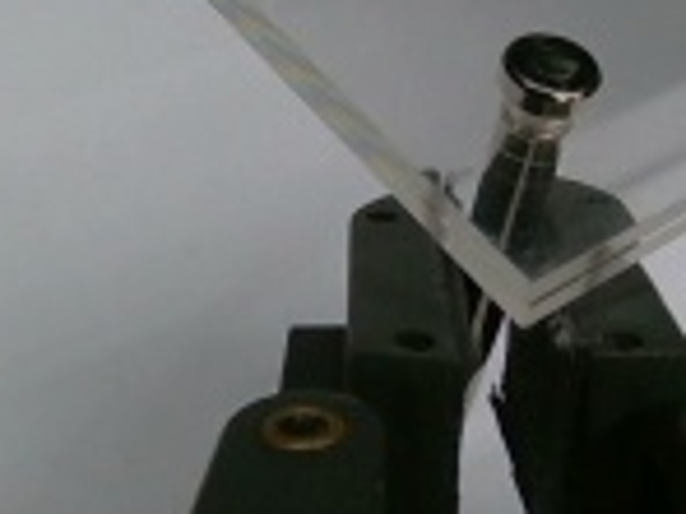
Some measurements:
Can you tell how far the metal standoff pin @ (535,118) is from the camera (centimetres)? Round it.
9 cm.
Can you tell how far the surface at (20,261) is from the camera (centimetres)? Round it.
13 cm.
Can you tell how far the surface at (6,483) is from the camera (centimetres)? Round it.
12 cm.
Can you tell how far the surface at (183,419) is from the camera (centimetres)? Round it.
12 cm.
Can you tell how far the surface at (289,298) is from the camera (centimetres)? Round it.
14 cm.
